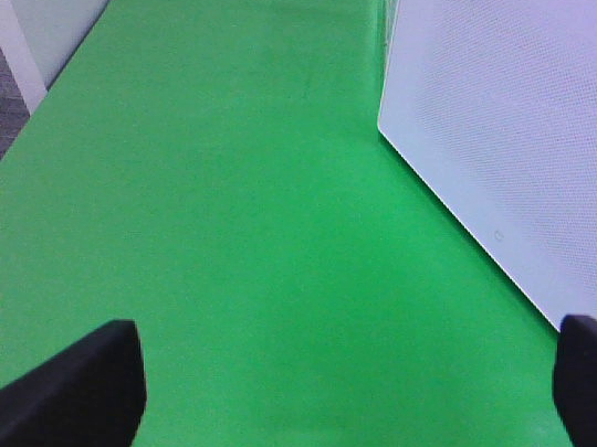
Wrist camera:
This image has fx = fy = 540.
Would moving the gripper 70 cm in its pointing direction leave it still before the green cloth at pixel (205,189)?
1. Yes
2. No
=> 2. No
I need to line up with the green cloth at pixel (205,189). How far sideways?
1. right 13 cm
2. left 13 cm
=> 2. left 13 cm
